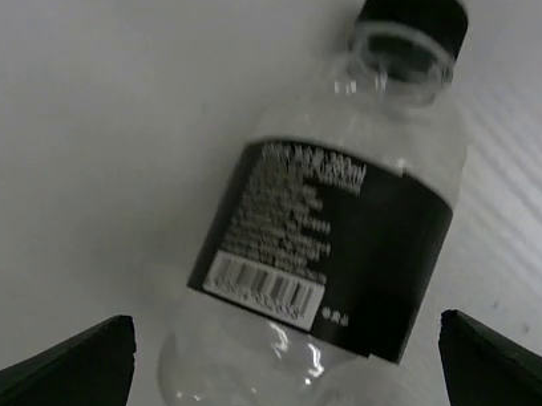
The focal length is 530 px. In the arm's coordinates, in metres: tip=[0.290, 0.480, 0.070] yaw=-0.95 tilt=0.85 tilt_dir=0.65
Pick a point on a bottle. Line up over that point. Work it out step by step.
Bottle: at (312, 268)
Going straight down, the gripper lands at: (287, 323)
Offset right in the picture ≈ 0.009 m
Offset up in the picture ≈ 0.017 m
Picture right, in the arm's axes = (cos(yaw), sin(yaw)) = (cos(-0.95), sin(-0.95)) = (0.582, -0.813)
Picture up, in the arm's axes = (-sin(yaw), cos(yaw)) = (0.813, 0.582)
Move = offset right * picture right + offset up * picture up = 0.009 * (0.582, -0.813) + 0.017 * (0.813, 0.582) = (0.019, 0.003) m
New position = tip + move = (0.290, 0.480) + (0.019, 0.003) = (0.309, 0.483) m
Distance to move = sqrt(0.019^2 + 0.003^2) = 0.019 m
Lined up to begin with (within 0.02 m)? 0.019 < 0.02, so yes
